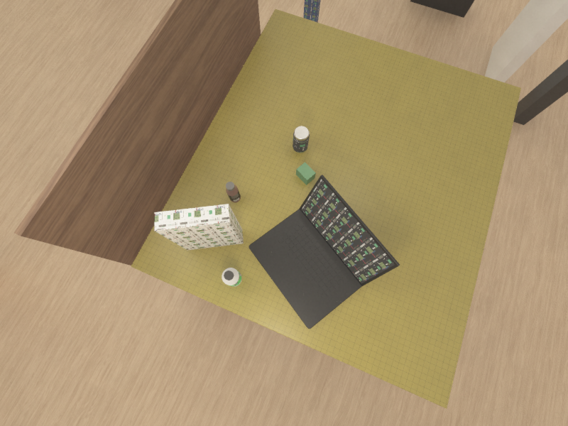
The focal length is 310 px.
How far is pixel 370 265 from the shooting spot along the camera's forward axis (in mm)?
983

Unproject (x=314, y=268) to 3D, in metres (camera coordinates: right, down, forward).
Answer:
(0.107, 0.198, 1.090)

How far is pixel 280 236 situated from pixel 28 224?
72.3 centimetres

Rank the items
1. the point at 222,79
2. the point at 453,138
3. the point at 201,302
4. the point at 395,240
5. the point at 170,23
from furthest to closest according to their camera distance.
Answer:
the point at 201,302 → the point at 222,79 → the point at 453,138 → the point at 395,240 → the point at 170,23

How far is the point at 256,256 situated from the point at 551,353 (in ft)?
6.697

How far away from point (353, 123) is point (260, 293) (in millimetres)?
777

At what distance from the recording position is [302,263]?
3.594ft

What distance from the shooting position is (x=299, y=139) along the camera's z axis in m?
1.140

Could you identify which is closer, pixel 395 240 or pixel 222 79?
pixel 395 240

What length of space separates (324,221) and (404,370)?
55.3 centimetres

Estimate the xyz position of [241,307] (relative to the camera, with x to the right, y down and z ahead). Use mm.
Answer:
(-149, 326, 1065)

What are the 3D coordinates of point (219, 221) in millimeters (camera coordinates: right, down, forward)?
(-179, 22, 845)

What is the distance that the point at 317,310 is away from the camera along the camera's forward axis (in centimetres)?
105.0

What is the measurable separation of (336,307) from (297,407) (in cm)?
111.7

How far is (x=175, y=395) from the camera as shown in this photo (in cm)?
182.6

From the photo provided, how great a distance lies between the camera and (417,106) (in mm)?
1301

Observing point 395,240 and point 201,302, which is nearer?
point 395,240

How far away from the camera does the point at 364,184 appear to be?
119.8 centimetres

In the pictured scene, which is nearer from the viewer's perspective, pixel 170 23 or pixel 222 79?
pixel 170 23

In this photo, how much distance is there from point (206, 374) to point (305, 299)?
1.179 meters

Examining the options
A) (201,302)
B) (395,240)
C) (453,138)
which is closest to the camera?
(395,240)

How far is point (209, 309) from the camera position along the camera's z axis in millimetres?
1968

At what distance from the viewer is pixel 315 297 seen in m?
1.063
